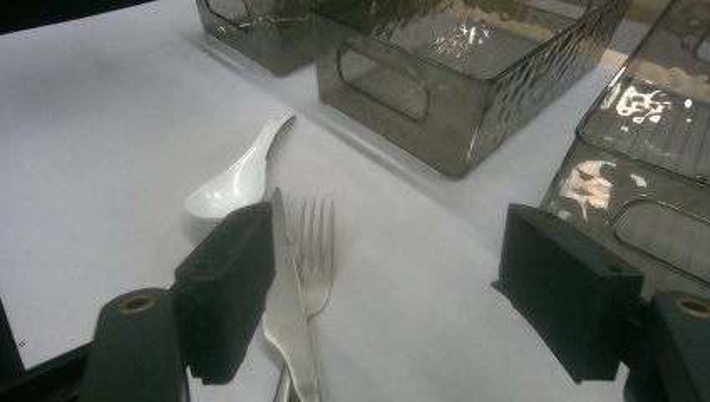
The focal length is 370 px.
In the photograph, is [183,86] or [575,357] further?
[183,86]

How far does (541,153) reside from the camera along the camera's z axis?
275 mm

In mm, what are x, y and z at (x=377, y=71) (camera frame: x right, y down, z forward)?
(16, -89, 250)

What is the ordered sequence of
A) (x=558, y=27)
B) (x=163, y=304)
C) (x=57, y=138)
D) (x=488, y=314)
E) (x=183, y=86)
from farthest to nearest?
(x=558, y=27) → (x=183, y=86) → (x=57, y=138) → (x=488, y=314) → (x=163, y=304)

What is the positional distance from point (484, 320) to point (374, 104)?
0.17 m

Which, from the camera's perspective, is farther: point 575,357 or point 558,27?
point 558,27

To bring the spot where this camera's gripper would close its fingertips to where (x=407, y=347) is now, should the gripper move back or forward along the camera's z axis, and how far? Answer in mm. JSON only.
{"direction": "forward", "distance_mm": 64}

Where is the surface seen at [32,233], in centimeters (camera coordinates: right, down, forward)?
(-19.6, 2.0, 22.0)

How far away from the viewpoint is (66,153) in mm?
270

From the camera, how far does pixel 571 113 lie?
312mm

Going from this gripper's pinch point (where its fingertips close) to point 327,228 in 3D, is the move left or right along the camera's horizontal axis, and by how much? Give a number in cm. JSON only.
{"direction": "left", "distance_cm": 2.6}

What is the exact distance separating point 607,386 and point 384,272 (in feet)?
0.38

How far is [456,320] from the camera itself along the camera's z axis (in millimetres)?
185

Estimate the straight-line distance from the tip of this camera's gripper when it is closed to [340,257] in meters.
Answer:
0.10

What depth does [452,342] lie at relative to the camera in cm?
17.8

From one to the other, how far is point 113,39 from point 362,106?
31.5 cm

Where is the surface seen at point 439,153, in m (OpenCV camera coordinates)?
(0.058, -0.033, 0.248)

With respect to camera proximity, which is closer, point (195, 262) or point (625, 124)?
point (195, 262)

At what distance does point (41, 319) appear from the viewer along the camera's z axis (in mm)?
183

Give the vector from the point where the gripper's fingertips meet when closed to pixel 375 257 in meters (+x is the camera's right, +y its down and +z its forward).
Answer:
(0.004, 0.026, 0.099)

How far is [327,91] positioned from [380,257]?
0.16 m

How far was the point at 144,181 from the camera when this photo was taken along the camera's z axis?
0.824 feet

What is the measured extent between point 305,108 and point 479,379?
0.792ft

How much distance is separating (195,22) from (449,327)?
44.0 cm

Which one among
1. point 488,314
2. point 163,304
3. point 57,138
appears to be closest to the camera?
point 163,304

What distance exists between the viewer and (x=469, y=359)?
0.17 m

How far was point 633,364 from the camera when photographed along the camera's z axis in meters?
0.07
